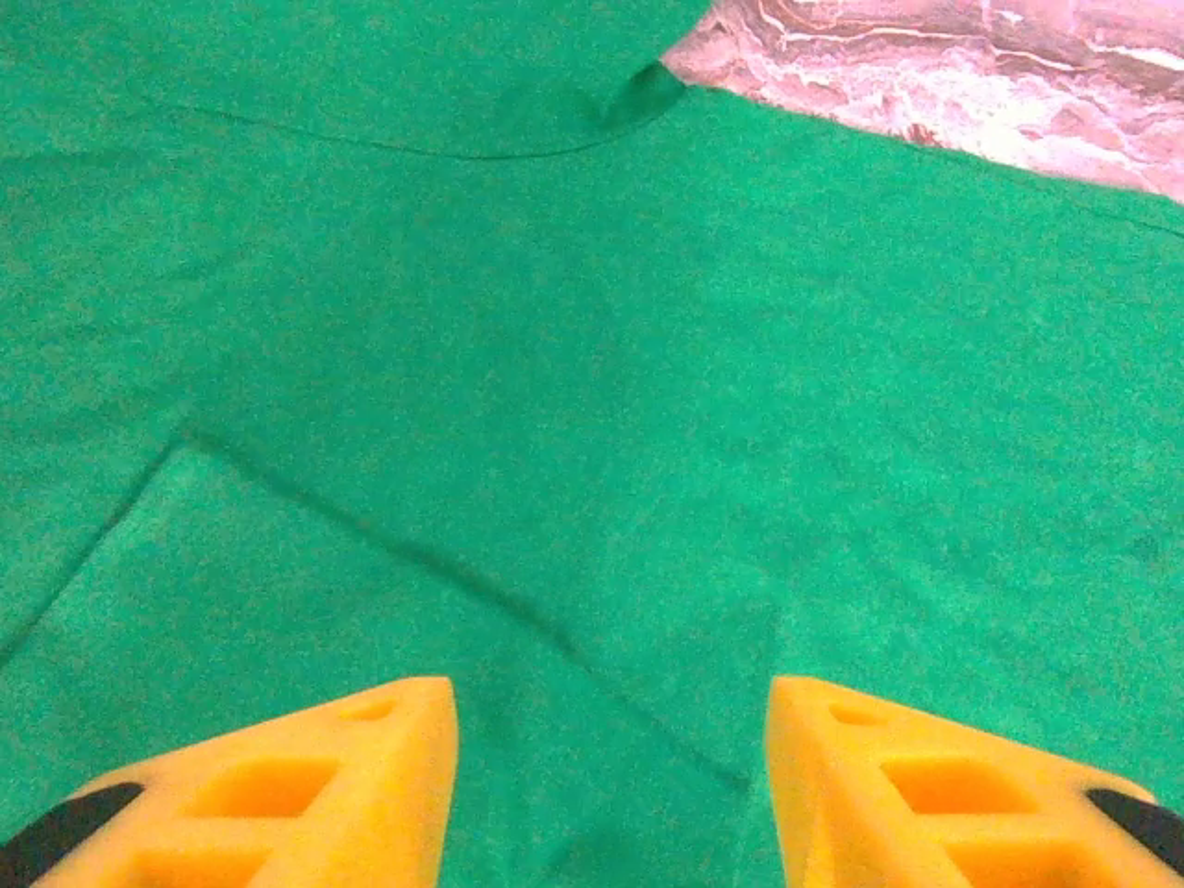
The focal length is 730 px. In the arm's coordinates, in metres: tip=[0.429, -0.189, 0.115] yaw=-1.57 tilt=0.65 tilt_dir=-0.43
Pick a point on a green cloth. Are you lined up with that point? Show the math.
Green cloth: pixel (726, 396)
Where the gripper would land if it went straight down: (497, 635)
Error right in the picture ≈ 0.065 m
Error up in the picture ≈ 0.064 m
Picture right, in the arm's axes = (cos(yaw), sin(yaw)) = (cos(-1.57), sin(-1.57)) = (0.001, -1.000)
Picture up, in the arm's axes = (-sin(yaw), cos(yaw)) = (1.000, 0.001)
Move = error right * picture right + error up * picture up = 0.065 * (0.001, -1.000) + 0.064 * (1.000, 0.001) = (0.064, -0.065) m
New position = tip + move = (0.429, -0.189) + (0.064, -0.065) = (0.493, -0.254) m
Length of the move = sqrt(0.064^2 + (-0.065)^2) = 0.091 m
Lined up (within 0.02 m)? 0.091 >= 0.02, so no
